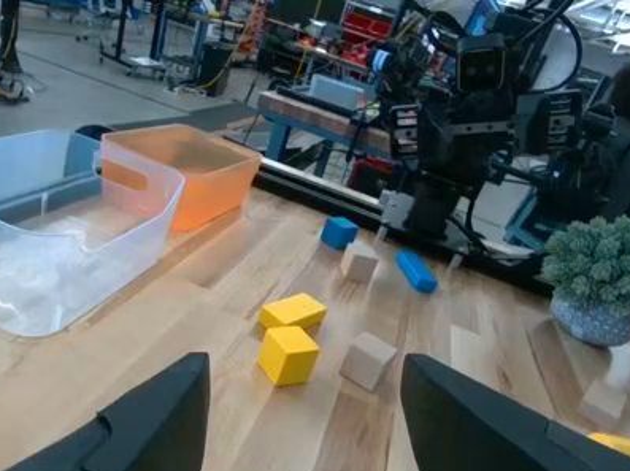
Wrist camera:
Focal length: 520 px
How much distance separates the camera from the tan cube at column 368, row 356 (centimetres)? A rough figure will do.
Approximately 39cm.

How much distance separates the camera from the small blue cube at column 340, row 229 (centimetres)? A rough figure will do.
Approximately 63cm.

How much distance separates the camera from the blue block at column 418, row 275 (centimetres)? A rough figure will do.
Approximately 60cm.

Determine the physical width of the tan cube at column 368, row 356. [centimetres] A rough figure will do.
Approximately 3cm.

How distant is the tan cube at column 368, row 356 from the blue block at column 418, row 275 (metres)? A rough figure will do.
Approximately 0.24m.

